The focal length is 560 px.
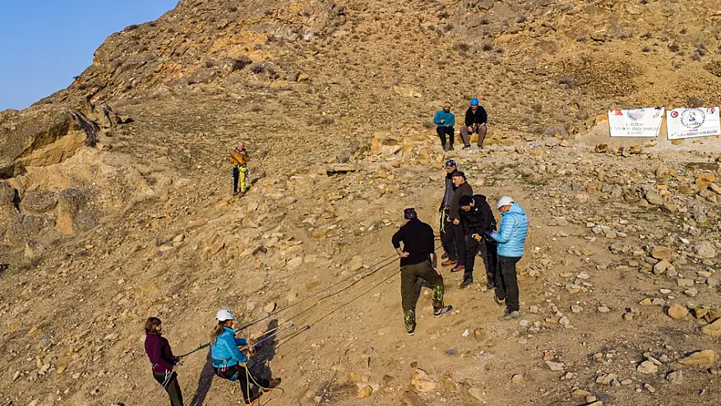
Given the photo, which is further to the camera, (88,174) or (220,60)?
(220,60)

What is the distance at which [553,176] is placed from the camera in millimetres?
12059

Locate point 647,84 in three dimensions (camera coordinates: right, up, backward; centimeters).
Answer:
(1115, 461, -2216)

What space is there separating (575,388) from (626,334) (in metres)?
1.32

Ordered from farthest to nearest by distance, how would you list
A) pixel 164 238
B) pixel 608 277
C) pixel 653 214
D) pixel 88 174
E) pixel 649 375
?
pixel 88 174
pixel 164 238
pixel 653 214
pixel 608 277
pixel 649 375

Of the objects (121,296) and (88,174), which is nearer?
(121,296)

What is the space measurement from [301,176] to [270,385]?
748 centimetres

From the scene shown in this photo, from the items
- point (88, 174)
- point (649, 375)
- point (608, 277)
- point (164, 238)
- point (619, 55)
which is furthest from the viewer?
point (619, 55)

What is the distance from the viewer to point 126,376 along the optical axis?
8377 millimetres

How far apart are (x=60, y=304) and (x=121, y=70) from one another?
759 inches

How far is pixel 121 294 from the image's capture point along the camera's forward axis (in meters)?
10.9

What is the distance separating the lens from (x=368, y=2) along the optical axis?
2976cm

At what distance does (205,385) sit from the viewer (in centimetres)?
750

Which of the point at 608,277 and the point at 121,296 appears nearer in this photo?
the point at 608,277

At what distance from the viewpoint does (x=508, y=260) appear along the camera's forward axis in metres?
6.87

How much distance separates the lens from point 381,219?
1105 cm

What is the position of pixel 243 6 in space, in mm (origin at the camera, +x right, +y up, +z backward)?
(-5934, 9979, -28445)

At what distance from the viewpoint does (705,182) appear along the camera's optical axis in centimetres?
1104

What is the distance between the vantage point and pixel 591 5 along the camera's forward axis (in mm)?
26108

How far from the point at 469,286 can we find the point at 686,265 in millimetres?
3174

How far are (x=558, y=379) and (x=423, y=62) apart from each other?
20814 mm

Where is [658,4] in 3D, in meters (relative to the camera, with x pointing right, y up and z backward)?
(13.28, 8.86, -25.57)

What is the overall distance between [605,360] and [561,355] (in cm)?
45
